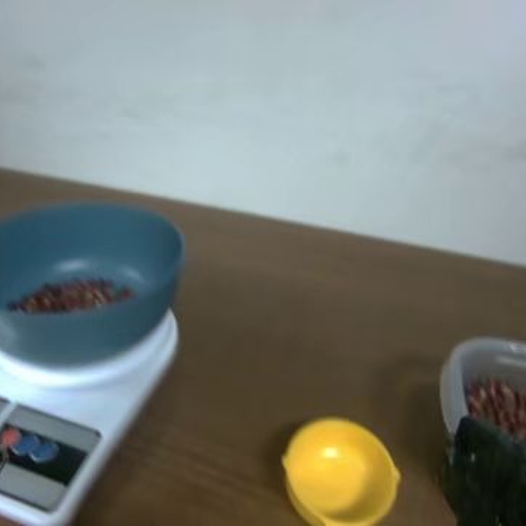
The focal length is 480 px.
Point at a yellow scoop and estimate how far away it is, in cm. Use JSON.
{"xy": [344, 477], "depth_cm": 30.7}
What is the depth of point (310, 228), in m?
0.641
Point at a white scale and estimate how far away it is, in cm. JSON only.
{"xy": [65, 409], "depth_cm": 32.2}
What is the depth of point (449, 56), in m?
0.507
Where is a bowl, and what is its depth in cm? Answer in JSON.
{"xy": [72, 241], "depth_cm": 42.3}
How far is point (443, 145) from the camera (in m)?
0.549
